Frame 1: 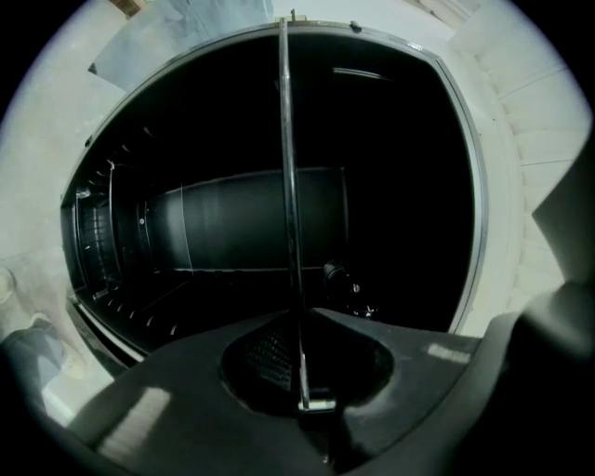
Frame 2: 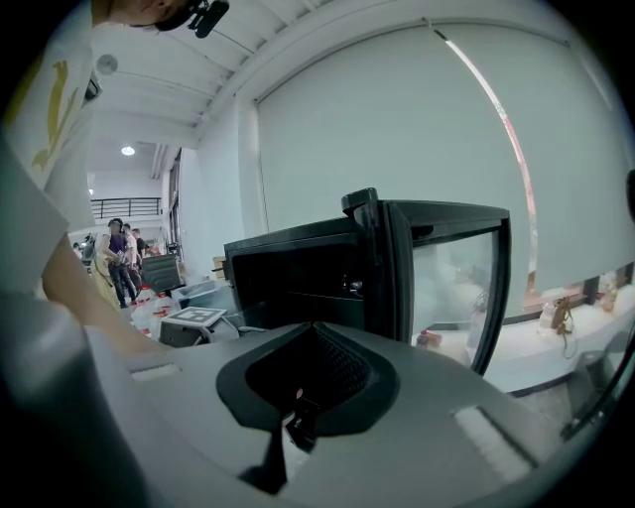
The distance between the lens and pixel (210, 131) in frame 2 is 122.3 centimeters.
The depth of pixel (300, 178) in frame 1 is 35.5 centimeters.
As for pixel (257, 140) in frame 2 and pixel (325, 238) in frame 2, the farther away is pixel (257, 140) in frame 2.
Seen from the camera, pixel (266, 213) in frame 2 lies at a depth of 117.0 centimeters.
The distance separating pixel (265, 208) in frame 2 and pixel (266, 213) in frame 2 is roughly 4.3 centimeters.
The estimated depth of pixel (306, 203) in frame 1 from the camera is 36.4 centimeters.
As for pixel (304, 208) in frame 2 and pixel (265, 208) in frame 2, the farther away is pixel (265, 208) in frame 2.
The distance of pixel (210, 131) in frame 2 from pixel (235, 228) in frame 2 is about 135.0 centimeters.
